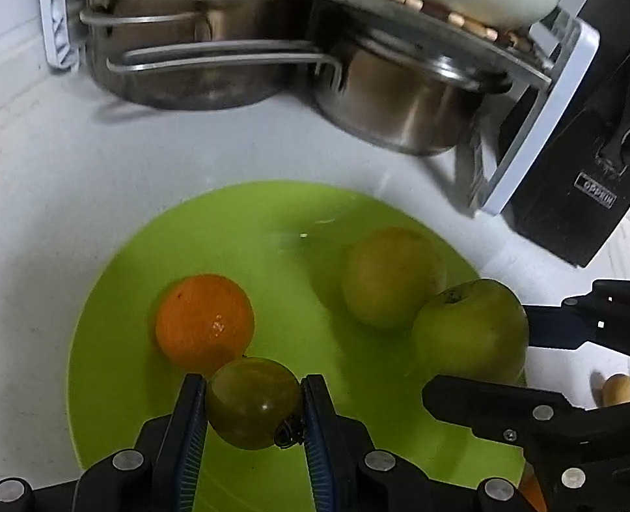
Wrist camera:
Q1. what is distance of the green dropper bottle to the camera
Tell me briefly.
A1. This photo doesn't show any green dropper bottle.

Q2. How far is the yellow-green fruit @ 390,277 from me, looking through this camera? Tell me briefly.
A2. Somewhere near 174 millimetres.

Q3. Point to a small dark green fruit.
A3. 253,410

